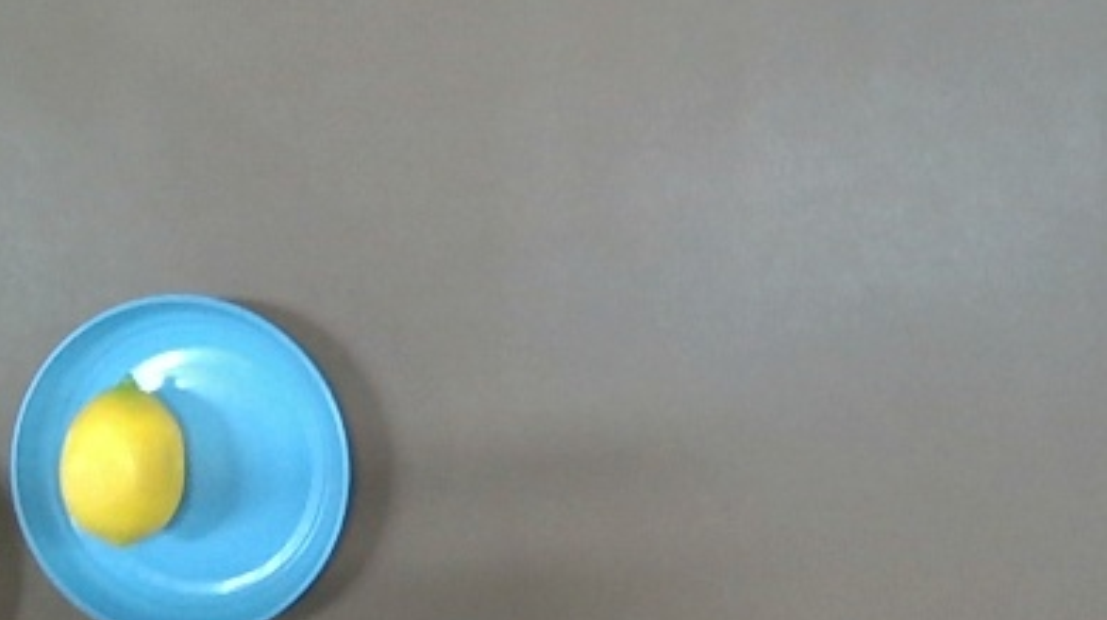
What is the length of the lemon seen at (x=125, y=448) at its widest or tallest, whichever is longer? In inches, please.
Estimated 3.4 in.
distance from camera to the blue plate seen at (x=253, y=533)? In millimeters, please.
Approximately 635 mm.
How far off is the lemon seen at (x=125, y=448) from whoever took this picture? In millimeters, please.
It's roughly 581 mm from the lens.
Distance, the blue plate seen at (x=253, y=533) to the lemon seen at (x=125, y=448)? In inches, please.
I'd say 3.6 in.
